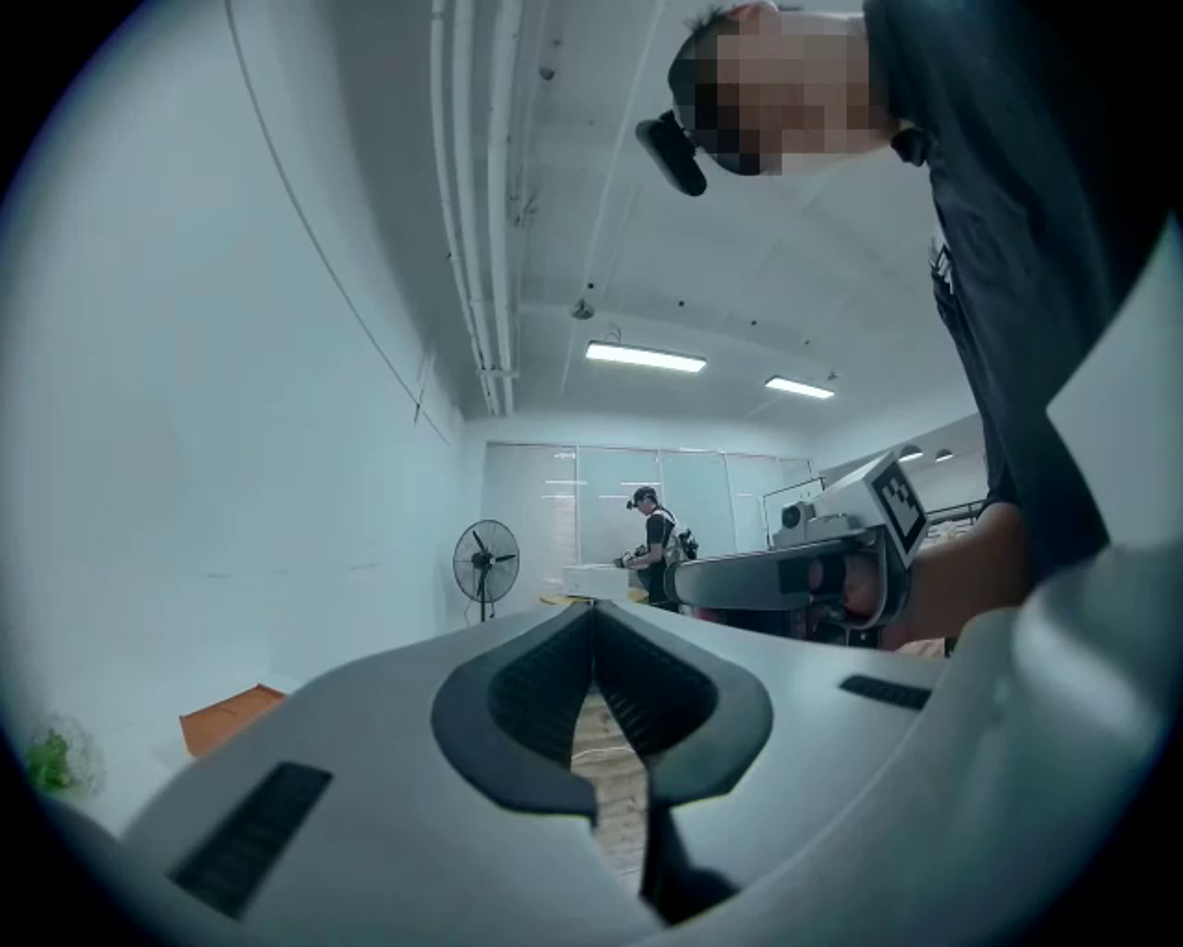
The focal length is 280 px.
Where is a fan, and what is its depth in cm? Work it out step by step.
Pixel: (487, 555)
Opposite edges: (459, 585), (517, 545)
Size in the image = √((517 - 459)² + (585 - 545)²) = 70 px
Actual size ≈ 68.7 cm
Distance from the camera = focal length × actual size / size in the image = 280 × 68.7 / 70 = 274.8 cm
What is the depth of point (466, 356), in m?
2.707
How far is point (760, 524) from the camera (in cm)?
362.7
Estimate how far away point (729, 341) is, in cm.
307.1
